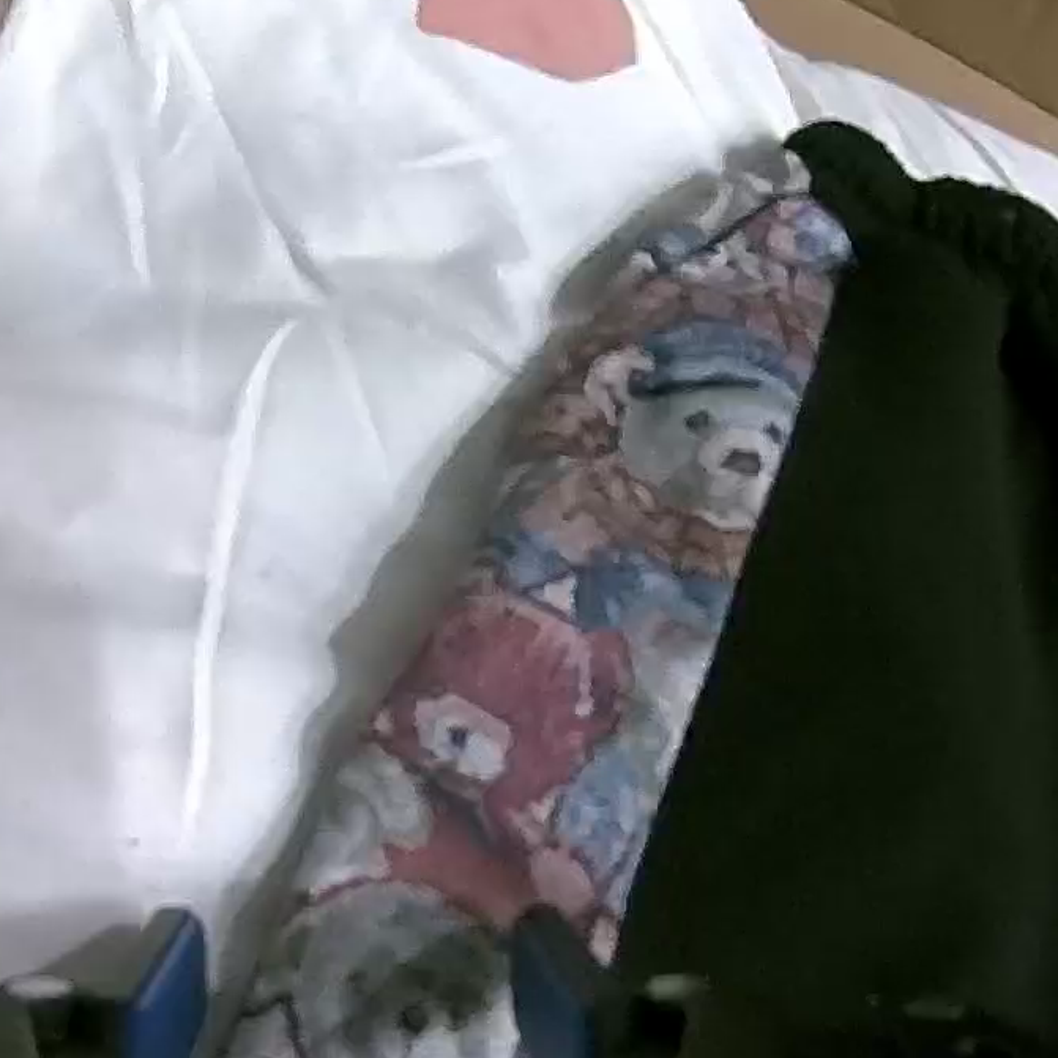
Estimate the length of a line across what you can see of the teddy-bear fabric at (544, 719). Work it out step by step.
Real size ≈ 4.9 cm
Edge pixels: (400, 673), (672, 760)
Apparent size = √((672 − 400)² + (760 − 673)²) = 286 px
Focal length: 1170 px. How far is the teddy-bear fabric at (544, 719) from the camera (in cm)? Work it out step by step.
Depth = focal length × real size ÷ apparent size = 1170 × 4.9 ÷ 286 = 20.0 cm
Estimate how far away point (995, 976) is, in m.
0.179
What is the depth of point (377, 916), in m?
0.172
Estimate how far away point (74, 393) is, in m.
0.221
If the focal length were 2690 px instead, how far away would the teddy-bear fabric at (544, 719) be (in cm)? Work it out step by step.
Depth = focal length × real size ÷ apparent size = 2690 × 4.9 ÷ 286 = 46.1 cm
